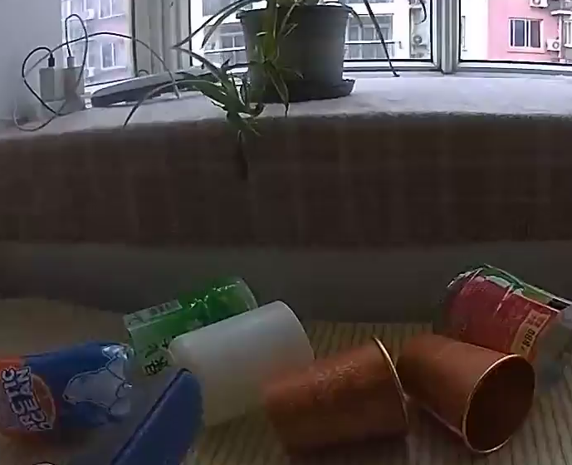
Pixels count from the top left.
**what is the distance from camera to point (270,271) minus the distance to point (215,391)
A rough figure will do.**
The gap is 20 cm.

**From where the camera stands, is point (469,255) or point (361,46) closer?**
point (469,255)

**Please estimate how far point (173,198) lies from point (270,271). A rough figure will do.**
roughly 13 cm

